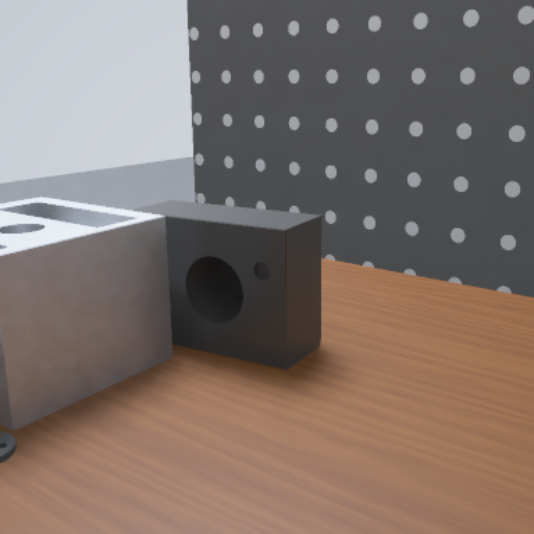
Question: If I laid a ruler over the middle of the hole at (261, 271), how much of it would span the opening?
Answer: 0.01 metres

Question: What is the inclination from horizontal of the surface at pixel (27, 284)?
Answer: 90°

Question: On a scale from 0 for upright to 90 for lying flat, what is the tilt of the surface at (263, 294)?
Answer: 0°

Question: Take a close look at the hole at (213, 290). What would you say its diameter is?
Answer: 0.04 metres

